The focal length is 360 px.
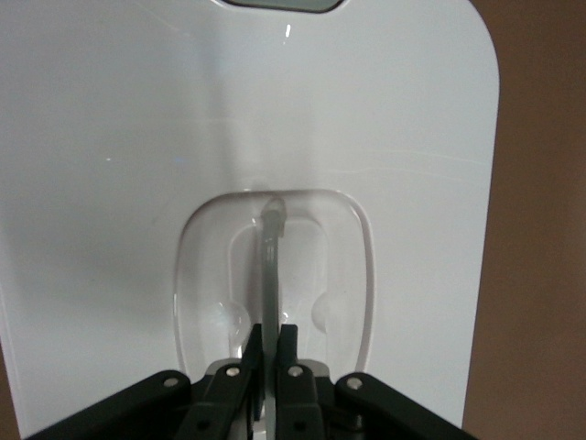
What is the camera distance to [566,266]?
0.401 meters

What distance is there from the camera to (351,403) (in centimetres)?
10.5

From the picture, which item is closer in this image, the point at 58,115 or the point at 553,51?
the point at 58,115

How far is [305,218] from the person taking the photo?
0.182 metres

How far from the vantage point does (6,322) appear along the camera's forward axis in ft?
0.563

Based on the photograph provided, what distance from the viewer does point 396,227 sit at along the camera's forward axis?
191 mm

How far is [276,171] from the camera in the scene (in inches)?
6.72

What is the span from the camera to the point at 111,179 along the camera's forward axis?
15.4 cm

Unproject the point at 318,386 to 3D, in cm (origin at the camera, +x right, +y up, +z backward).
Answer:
(0.7, -5.3, -11.6)

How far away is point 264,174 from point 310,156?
2.4 centimetres

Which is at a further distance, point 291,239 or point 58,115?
point 291,239

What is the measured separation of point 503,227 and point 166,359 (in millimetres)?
351

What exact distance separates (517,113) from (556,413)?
375 mm

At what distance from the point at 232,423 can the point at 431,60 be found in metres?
0.176

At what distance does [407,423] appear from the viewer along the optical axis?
0.092 m

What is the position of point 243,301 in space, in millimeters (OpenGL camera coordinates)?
(-27, -39, -181)

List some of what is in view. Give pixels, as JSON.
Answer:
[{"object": "clear handle", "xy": [271, 266]}]

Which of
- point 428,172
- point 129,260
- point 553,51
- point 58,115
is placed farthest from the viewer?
point 553,51
